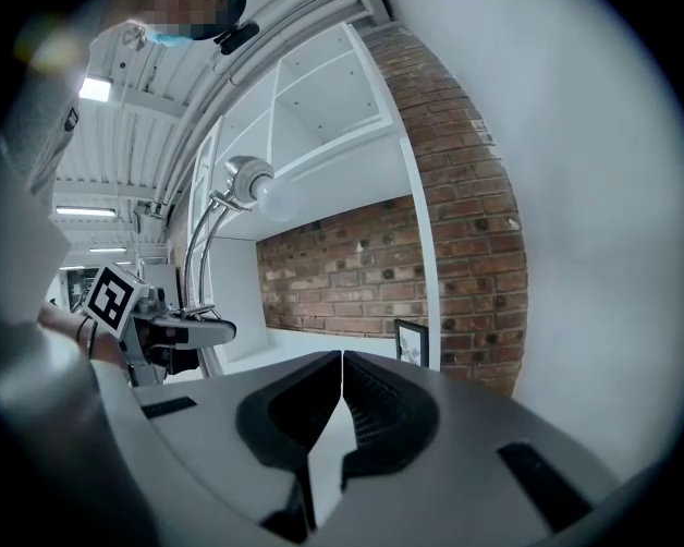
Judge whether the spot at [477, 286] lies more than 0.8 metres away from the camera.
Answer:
nope
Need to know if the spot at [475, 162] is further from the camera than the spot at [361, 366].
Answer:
yep
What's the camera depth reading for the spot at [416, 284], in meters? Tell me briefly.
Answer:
Seen from the camera, the spot at [416, 284] lies at a depth of 0.495 metres.
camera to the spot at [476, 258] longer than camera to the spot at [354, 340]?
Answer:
nope
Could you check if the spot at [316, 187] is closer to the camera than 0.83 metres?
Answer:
yep
